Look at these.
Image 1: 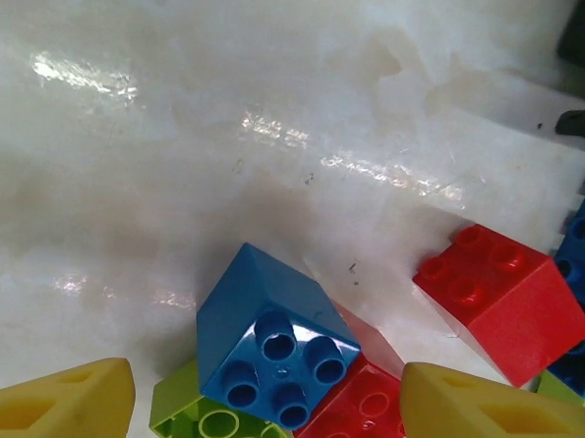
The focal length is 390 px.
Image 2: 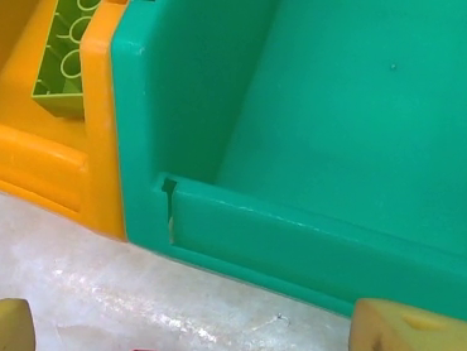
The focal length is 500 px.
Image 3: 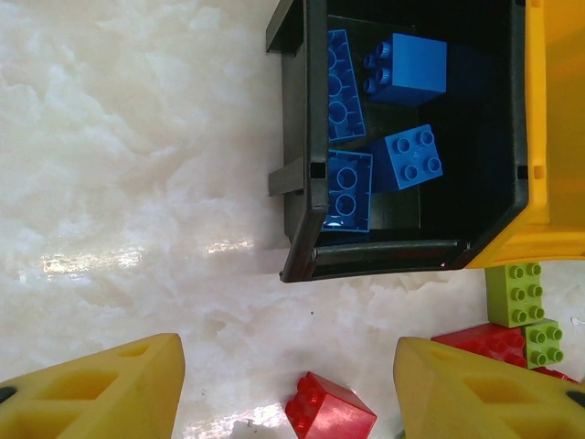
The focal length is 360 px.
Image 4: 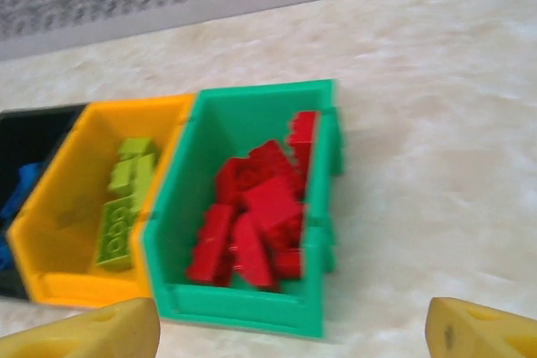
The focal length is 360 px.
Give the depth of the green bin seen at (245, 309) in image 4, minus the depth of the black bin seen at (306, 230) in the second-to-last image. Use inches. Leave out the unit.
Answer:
2.8
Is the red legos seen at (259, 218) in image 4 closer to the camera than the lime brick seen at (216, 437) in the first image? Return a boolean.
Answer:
False
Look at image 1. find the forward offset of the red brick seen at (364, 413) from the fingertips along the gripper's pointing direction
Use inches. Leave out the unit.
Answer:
0.3
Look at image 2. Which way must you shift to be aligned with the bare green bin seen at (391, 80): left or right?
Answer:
right
